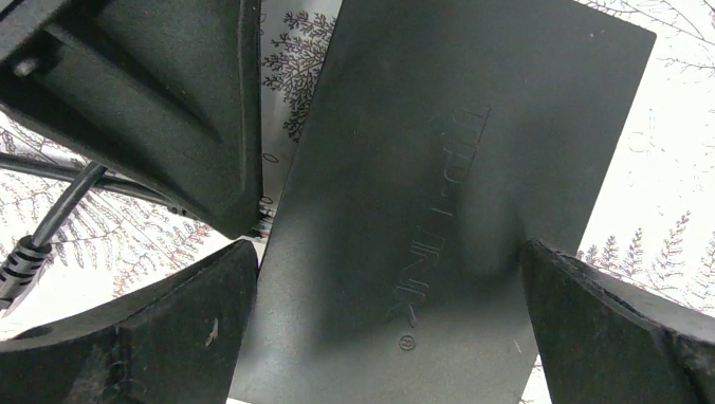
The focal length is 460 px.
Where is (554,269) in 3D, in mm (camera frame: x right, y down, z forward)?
(51, 17, 115)

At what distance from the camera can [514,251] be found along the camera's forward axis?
14.8 centimetres

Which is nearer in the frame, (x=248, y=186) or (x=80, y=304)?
(x=248, y=186)

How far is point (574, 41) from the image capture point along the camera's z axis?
0.456ft

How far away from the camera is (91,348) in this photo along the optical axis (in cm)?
7.1

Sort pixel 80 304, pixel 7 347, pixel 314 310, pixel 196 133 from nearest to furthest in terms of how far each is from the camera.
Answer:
pixel 7 347
pixel 196 133
pixel 314 310
pixel 80 304

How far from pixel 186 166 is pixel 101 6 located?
45mm

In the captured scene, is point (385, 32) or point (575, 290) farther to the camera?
point (385, 32)

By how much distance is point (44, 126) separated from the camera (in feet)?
0.37

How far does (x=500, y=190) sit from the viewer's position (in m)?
0.14

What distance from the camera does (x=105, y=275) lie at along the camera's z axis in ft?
0.58

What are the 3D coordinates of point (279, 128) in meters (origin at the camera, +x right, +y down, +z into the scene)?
(-0.028, -0.027, 0.168)

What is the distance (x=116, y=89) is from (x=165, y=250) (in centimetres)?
7.4

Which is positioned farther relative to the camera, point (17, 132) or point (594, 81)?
point (17, 132)

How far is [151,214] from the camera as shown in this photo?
6.79 inches

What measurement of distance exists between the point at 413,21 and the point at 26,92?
0.10 m

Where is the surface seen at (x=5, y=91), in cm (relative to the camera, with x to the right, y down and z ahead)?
(-7.8, -2.5, 10.6)

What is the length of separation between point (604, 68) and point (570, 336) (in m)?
0.09

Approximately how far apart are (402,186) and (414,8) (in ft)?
0.18

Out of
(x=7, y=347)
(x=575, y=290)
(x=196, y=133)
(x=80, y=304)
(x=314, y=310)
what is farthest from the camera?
(x=80, y=304)

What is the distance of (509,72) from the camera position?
0.14m

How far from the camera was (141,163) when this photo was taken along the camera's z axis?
130mm

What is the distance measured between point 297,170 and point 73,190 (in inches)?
3.28
